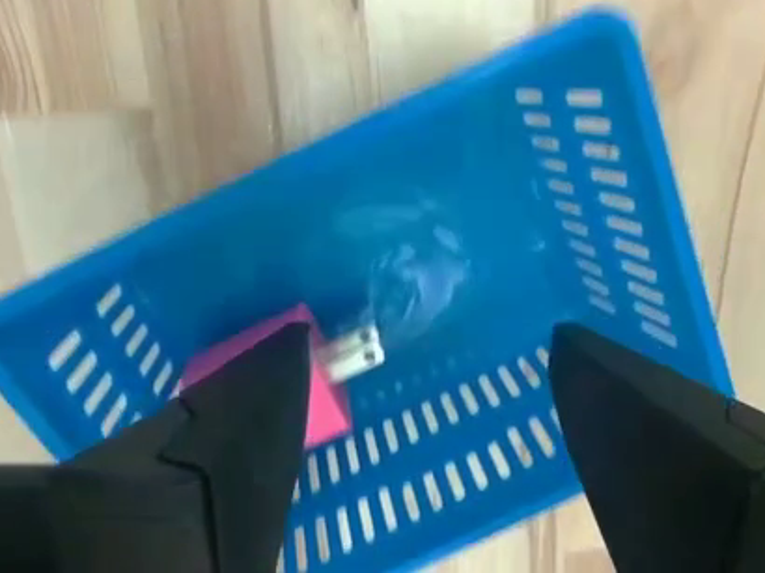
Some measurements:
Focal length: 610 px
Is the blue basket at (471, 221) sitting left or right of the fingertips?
My answer: right.
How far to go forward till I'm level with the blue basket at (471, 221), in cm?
Roughly 8.4 cm ahead of the tips.
